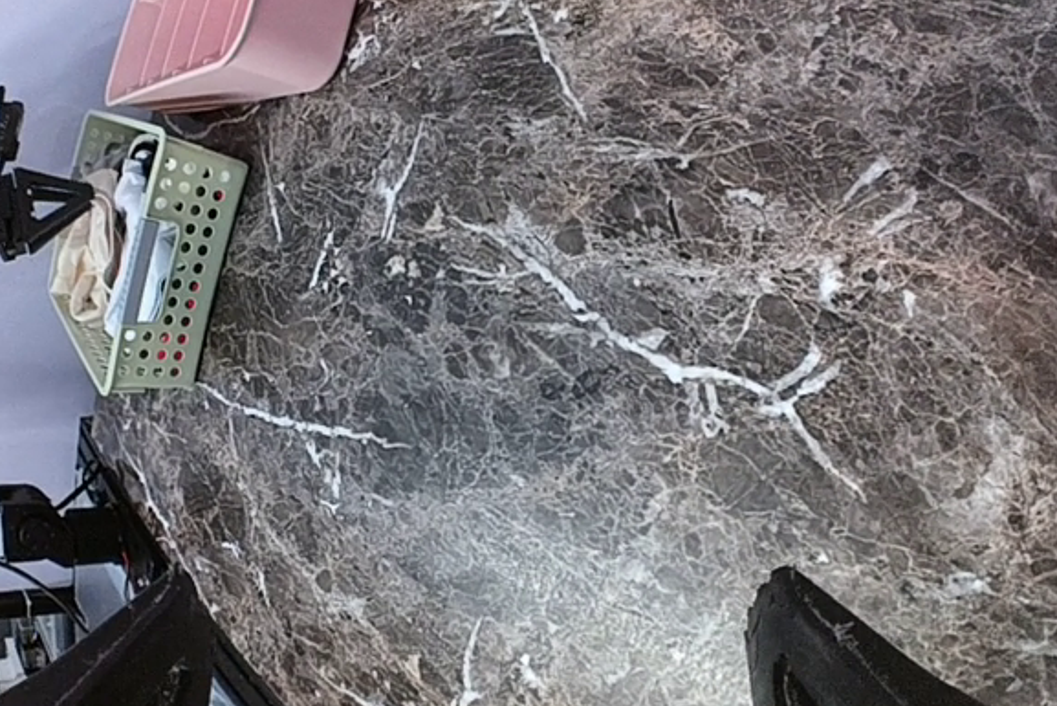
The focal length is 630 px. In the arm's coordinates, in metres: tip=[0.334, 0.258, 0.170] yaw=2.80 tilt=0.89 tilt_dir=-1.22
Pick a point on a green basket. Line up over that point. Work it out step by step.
Green basket: pixel (196, 184)
Spot straight below the gripper: (738, 521)
Offset right in the image: about -0.352 m
Offset up in the image: about 0.219 m
Image right, in the arm's axes = (cos(yaw), sin(yaw)) = (cos(2.80), sin(2.80)) = (-0.942, 0.335)
Image up, in the arm's axes = (-sin(yaw), cos(yaw)) = (-0.335, -0.942)
Move = offset right * image right + offset up * image up = -0.352 * (-0.942, 0.335) + 0.219 * (-0.335, -0.942) = (0.258, -0.324) m
Target = tip + move = (0.334, 0.258) + (0.258, -0.324) = (0.592, -0.066) m
Distance to move = sqrt(0.258^2 + (-0.324)^2) = 0.414 m
Lined up already (within 0.02 m)? 0.414 >= 0.02, so no
